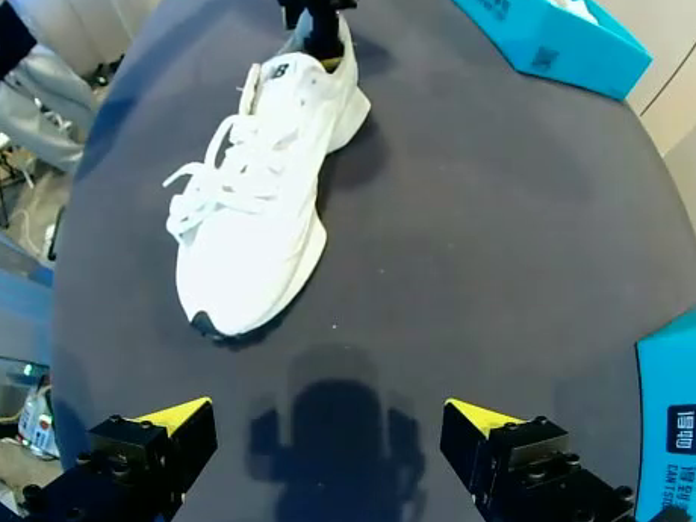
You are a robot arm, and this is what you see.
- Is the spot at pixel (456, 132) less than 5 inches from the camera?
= No.
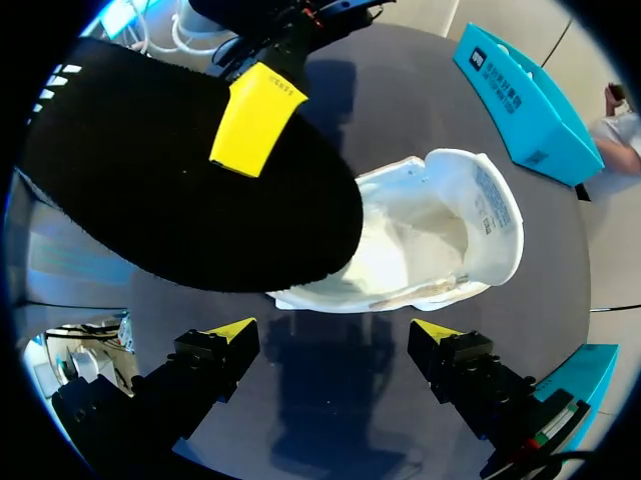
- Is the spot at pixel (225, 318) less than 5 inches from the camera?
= No.
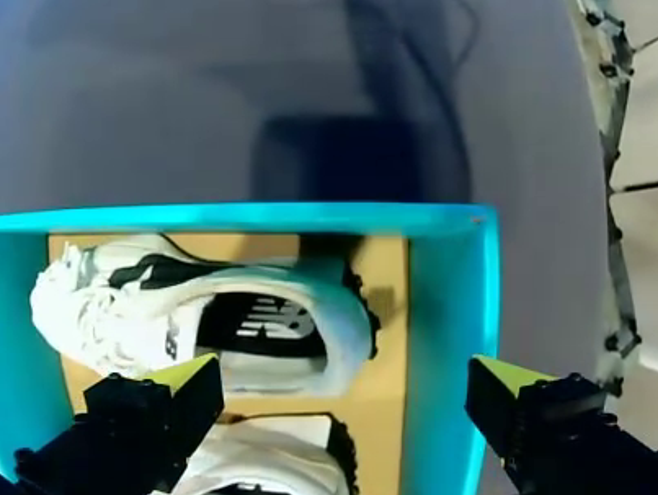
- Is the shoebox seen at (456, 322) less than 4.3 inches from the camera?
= No.
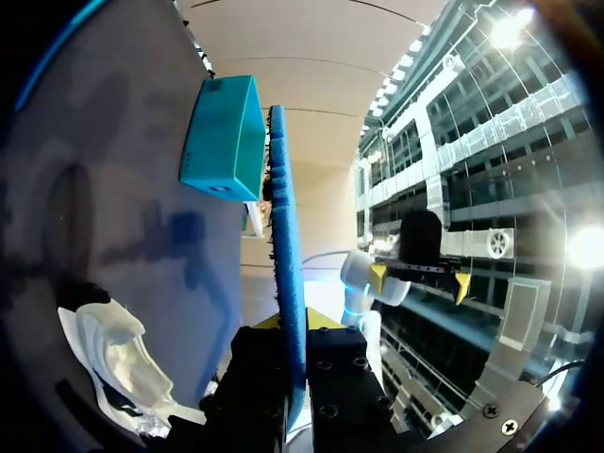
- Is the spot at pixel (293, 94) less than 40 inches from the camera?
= No.
